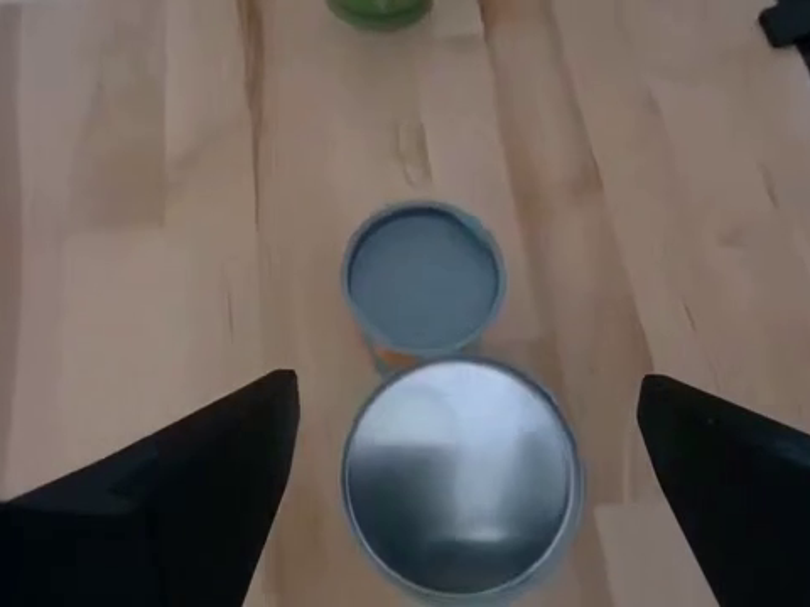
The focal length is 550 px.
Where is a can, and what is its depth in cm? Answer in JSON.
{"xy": [422, 260], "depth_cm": 21.9}
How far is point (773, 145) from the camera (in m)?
0.32
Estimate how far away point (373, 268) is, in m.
0.22
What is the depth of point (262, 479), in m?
0.09
